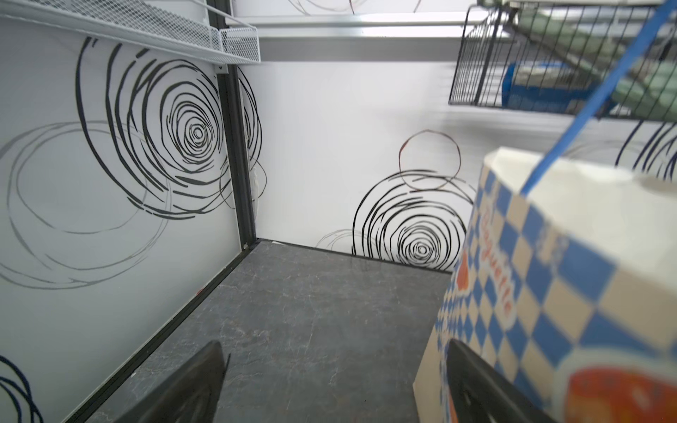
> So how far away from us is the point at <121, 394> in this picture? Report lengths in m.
0.275
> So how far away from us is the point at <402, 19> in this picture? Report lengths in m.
0.371
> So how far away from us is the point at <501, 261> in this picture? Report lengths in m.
0.107
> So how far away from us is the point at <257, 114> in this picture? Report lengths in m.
0.537
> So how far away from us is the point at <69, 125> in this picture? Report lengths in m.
0.267
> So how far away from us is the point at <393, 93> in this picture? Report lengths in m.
0.455
